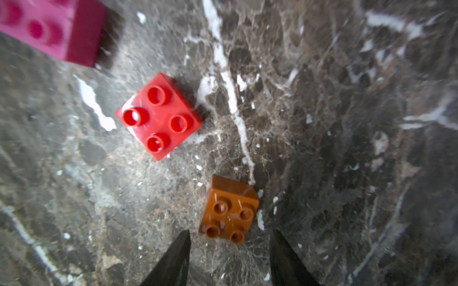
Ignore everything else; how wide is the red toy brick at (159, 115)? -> About 0.033m.
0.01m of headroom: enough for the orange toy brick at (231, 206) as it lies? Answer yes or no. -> no
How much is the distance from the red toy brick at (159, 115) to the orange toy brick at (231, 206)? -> The distance is about 0.064m.
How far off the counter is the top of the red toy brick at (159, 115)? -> Its top is 0.023m up.
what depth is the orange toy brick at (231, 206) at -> Estimated at 0.098m.
